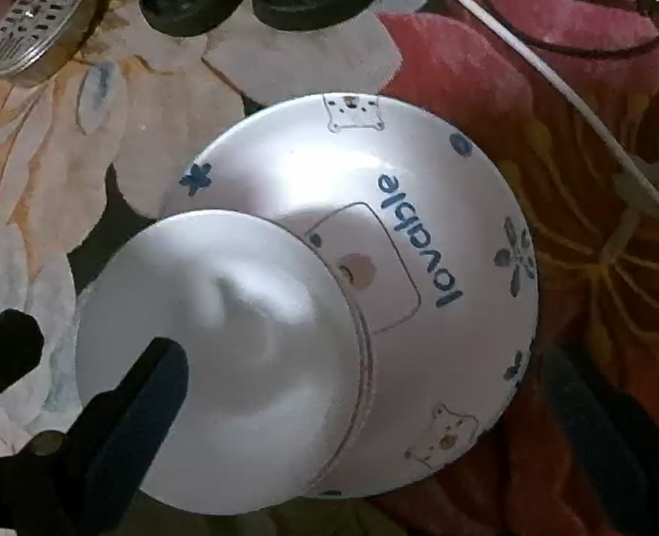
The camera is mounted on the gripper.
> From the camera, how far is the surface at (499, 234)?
0.193 m.
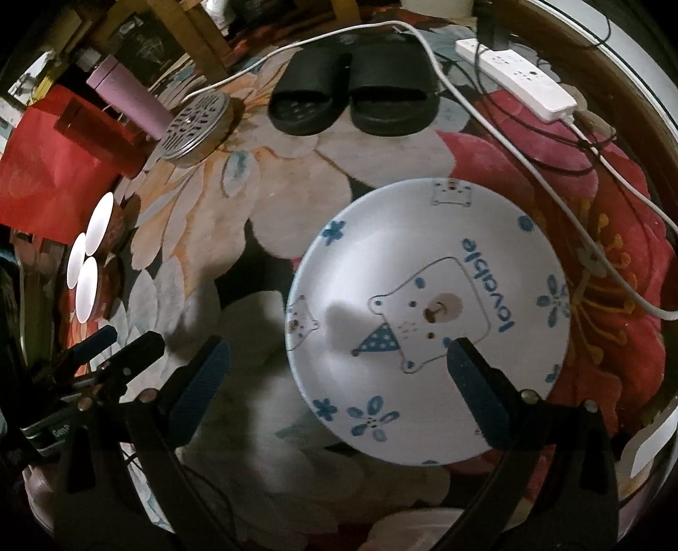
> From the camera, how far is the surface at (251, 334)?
0.230 m.
